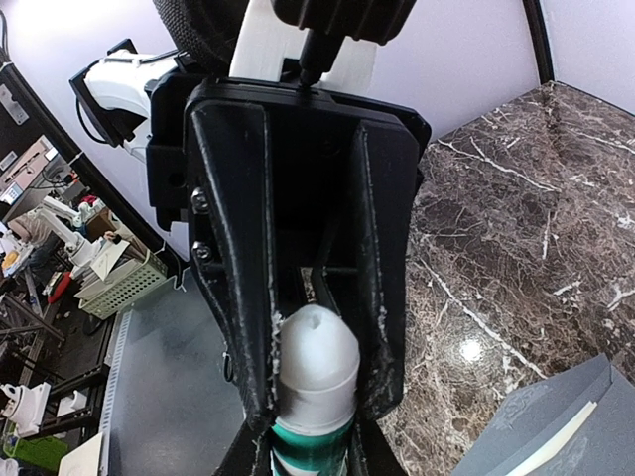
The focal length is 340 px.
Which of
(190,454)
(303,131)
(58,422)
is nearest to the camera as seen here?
(303,131)

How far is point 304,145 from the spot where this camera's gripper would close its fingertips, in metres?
0.08

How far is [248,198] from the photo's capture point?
0.251ft

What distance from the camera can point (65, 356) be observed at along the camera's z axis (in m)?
2.40

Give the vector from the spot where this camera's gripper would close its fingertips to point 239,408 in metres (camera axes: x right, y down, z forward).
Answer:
(-0.096, 0.185, 0.337)

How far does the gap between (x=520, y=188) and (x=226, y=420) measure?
1.826ft

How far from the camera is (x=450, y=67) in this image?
607 millimetres

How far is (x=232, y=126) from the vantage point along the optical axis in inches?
3.27

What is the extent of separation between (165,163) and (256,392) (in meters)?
0.10

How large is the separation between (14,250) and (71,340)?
43.66 inches

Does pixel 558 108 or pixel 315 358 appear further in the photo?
pixel 558 108

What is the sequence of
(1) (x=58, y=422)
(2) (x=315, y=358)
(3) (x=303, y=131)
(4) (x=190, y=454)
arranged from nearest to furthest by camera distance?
(2) (x=315, y=358)
(3) (x=303, y=131)
(4) (x=190, y=454)
(1) (x=58, y=422)

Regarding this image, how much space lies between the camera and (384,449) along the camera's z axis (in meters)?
0.07

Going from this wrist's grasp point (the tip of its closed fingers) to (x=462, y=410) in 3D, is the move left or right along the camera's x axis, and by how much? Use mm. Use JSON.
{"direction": "right", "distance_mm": 161}

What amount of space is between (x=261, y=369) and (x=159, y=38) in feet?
2.04

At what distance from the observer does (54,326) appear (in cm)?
288.6

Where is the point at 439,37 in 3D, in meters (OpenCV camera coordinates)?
(0.262, -0.405, 0.566)

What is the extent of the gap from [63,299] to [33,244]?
70.6 centimetres

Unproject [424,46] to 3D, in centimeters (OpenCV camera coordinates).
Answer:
(23.0, -38.2, 57.4)

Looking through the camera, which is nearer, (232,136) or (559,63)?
(232,136)

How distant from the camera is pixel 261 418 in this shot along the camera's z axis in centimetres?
6.2

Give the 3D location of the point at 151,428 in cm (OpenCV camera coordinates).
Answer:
(-26.4, 32.0, 47.0)

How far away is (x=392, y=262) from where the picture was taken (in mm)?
80

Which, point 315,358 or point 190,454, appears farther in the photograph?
point 190,454

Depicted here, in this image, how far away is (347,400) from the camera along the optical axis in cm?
6.8

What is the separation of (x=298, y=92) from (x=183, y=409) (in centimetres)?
52.4

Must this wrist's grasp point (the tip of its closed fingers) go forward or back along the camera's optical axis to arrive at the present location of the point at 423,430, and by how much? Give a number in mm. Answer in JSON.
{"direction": "forward", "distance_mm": 211}
